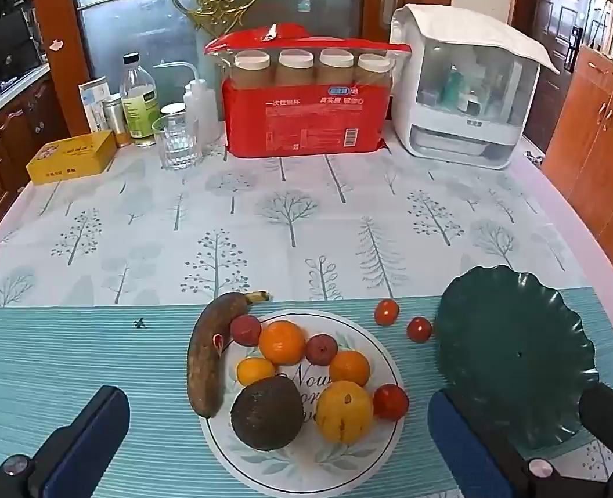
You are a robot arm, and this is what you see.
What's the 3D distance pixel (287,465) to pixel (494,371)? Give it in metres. 0.244 m.
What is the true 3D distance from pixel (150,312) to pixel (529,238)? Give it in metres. 0.585 m.
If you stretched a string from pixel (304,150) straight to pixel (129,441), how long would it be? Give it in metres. 0.531 m.
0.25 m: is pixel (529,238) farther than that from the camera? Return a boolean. True
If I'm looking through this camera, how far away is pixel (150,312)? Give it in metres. 0.382 m.
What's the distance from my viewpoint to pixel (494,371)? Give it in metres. 0.340 m.
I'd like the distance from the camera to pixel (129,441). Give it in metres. 0.273 m.
